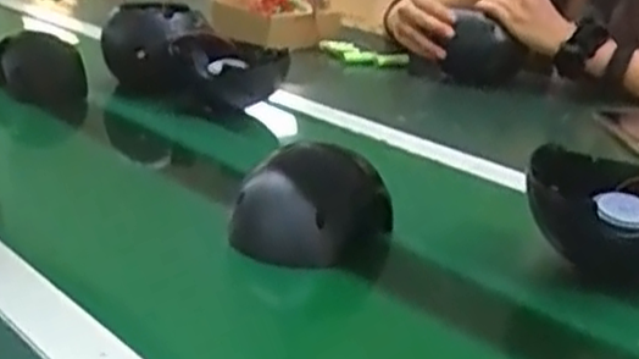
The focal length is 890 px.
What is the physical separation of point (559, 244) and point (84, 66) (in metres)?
0.664

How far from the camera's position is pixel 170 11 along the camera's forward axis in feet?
3.384

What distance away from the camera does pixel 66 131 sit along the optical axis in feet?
3.318

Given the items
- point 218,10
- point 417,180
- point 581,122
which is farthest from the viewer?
point 218,10

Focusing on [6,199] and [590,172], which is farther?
[6,199]

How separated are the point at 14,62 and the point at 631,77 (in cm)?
73.8

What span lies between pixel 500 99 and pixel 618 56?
0.164 metres

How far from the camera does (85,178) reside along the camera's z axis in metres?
1.003

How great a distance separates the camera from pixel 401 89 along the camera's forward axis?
4.029ft

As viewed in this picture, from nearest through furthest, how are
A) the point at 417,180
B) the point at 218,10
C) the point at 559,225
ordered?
the point at 559,225, the point at 417,180, the point at 218,10

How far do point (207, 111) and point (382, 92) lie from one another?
0.329 metres

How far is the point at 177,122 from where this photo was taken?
0.954 metres

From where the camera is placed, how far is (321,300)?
24.84 inches

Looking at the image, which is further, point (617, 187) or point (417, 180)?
point (417, 180)

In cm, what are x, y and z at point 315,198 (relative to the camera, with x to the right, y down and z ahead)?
(-0.3, 1.3, 62.3)

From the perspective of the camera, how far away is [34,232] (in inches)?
42.13

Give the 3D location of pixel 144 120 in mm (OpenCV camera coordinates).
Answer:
(-190, -64, 973)

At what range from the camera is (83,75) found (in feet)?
3.555

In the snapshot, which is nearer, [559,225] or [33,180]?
[559,225]

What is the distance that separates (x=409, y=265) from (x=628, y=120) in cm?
48.9

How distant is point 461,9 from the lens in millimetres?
1166

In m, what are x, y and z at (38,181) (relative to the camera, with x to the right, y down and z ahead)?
(-0.332, 0.002, 1.053)

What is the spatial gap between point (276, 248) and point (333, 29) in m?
0.783
